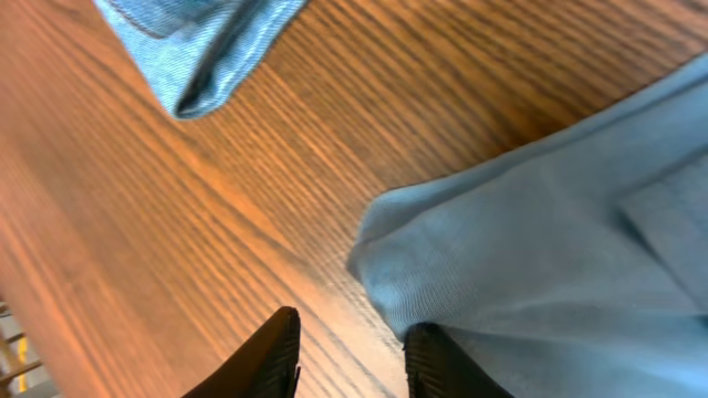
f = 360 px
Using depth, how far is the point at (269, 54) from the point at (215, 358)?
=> About 14.6 centimeters
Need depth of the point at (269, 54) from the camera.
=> About 13.4 centimeters
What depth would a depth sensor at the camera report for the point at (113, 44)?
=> About 17.6 centimeters
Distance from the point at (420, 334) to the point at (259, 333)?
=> About 3.5 centimeters
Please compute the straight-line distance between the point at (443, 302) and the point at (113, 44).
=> About 19.4 centimeters
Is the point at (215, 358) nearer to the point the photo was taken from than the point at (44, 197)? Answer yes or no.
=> Yes
